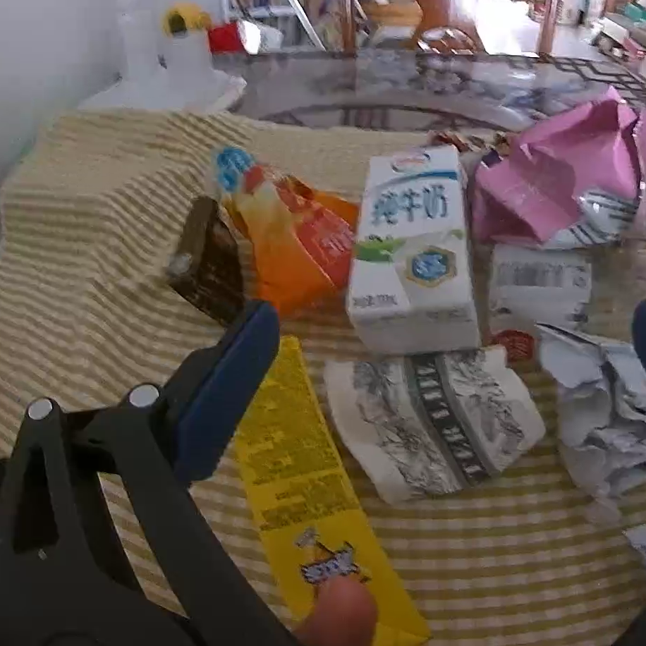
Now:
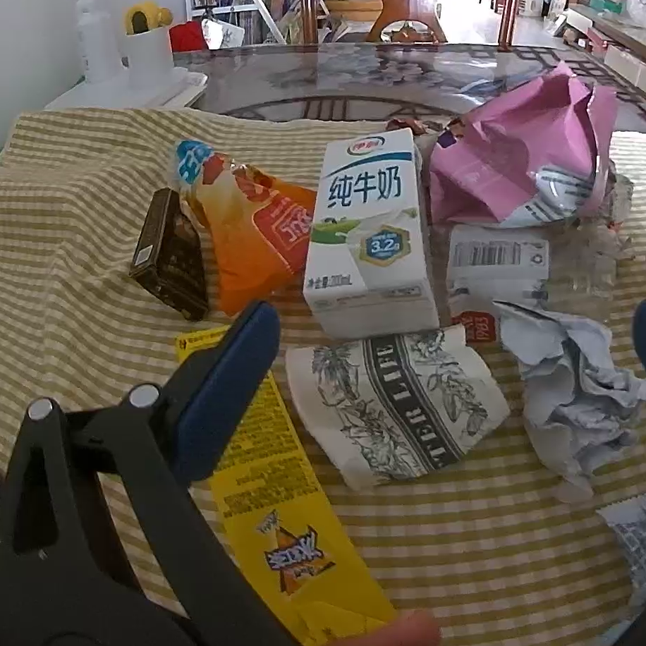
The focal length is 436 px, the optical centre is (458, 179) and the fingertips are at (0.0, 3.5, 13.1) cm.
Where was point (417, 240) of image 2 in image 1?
[463, 262]
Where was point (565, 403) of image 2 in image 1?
[600, 427]
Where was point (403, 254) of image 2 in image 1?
[450, 276]
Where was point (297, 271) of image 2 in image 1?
[339, 286]
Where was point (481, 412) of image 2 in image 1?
[518, 432]
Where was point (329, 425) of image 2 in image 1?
[367, 440]
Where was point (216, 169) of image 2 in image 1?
[258, 179]
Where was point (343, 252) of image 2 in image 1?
[388, 271]
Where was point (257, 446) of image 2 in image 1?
[297, 462]
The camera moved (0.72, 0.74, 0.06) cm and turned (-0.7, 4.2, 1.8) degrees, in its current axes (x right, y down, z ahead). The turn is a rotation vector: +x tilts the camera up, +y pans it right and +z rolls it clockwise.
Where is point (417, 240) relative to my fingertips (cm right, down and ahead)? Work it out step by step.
In image 1: (463, 262)
Lens distortion: small
Corrected for the turn = (463, 262) rotated by (0.7, -4.2, -1.8) degrees = (434, 257)
Disparity in x = 434 - 417 = 17 px
Pixels from centre = 434 - 458 = -24 px
Depth = (focal length * move right - pixels from centre * move ahead) / disparity = (436 * 0.72 - (-24) * 0.06) / 17 = (313.92 - (-1.44)) / 17 = 315.36 / 17 = 18.6 cm
Right of the camera = (x - centre x) * depth / focal length = (417 - 458) * 18.6 / 436 = -1.7 cm
Down from the camera = (y - centre y) * depth / focal length = (240 - 179) * 18.6 / 436 = 2.6 cm
Offset = (right, down, depth) - fingertips = (-1.7, 2.6, 18.6) - (0.0, 3.5, 13.1) = (-1.7, -0.9, 5.5) cm
Between the fingers? no
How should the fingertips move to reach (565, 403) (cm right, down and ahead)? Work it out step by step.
In image 1: (600, 427)
Lens distortion: too large to triangulate
Estimated depth ~ 16.2 cm
Right of the camera ~ 4.5 cm
Down from the camera ~ 9.5 cm
Offset = (right, down, depth) - fingertips = (4.5, 9.5, 16.2) - (0.0, 3.5, 13.1) = (4.5, 6.0, 3.1) cm
Between the fingers? no
